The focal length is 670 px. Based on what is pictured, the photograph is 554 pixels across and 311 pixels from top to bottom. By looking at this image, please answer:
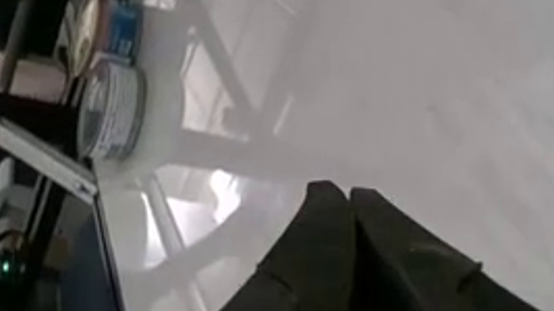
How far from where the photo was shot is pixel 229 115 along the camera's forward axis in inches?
16.08

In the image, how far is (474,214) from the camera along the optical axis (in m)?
0.22

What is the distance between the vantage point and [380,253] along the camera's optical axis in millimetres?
81

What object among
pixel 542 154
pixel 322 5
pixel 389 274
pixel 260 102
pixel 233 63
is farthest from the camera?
pixel 233 63

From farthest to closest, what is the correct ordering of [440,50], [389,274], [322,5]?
[322,5]
[440,50]
[389,274]

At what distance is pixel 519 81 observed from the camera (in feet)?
0.70

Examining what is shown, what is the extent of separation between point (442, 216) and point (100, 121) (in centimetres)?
38.2

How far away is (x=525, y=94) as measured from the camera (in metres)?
0.21

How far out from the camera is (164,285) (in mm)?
452

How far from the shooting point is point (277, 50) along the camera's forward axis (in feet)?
1.21

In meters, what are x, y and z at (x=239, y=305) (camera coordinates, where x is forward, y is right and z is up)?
(0.068, -0.004, -0.015)

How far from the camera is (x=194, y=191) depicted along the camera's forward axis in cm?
43.6

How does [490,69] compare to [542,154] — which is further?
[490,69]

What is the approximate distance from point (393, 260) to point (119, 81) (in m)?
0.50

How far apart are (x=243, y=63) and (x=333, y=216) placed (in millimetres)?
318

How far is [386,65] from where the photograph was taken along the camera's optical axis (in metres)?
0.28

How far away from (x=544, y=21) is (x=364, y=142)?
0.10m

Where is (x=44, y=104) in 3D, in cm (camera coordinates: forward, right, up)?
(72.2, -25.1, 5.6)

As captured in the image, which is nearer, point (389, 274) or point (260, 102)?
point (389, 274)

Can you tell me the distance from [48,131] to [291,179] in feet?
1.54

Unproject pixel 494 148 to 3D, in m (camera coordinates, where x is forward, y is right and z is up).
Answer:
(0.219, 0.071, 0.003)

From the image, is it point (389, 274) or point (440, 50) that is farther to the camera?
point (440, 50)

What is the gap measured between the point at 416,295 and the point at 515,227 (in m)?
0.15
